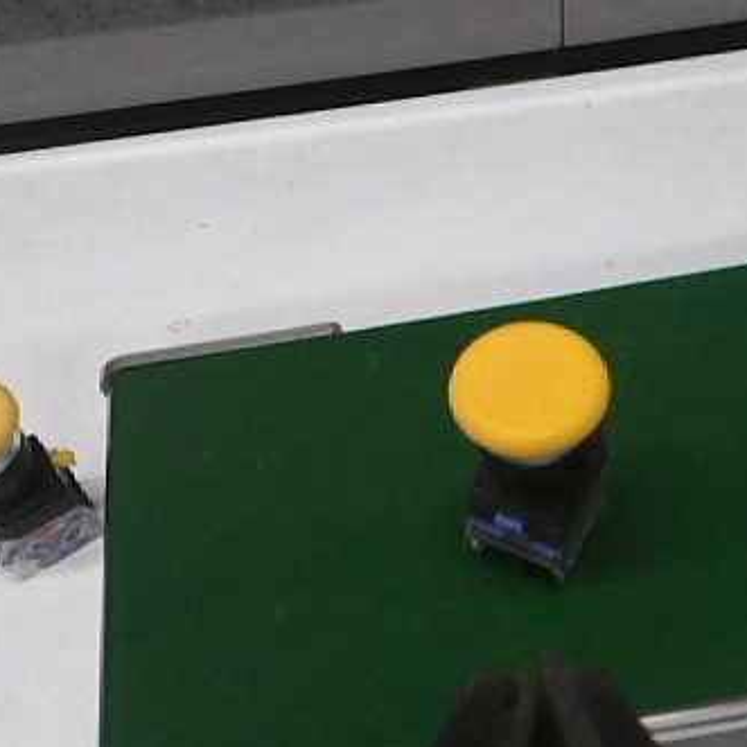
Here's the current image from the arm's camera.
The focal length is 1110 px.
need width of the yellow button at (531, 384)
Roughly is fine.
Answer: Approximately 4 centimeters.
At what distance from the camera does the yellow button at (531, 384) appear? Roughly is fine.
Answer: Approximately 26 centimeters.
